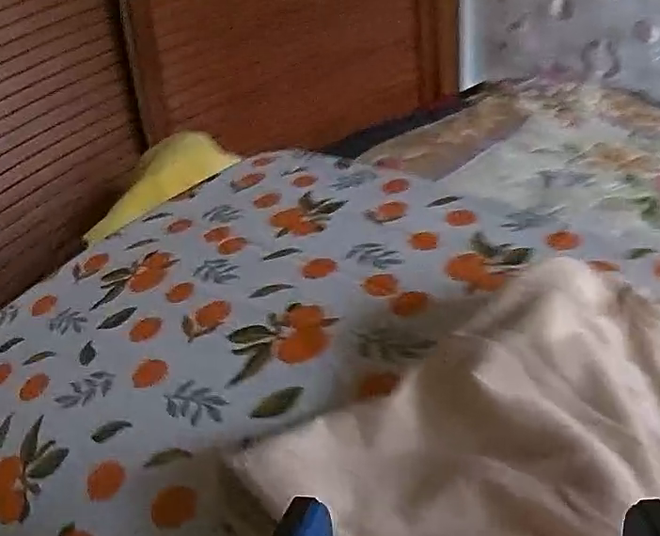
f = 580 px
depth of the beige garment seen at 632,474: 7.0 in
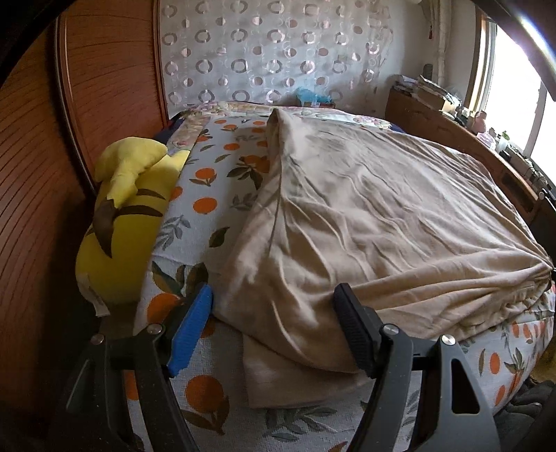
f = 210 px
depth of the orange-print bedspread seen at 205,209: 6.4 in
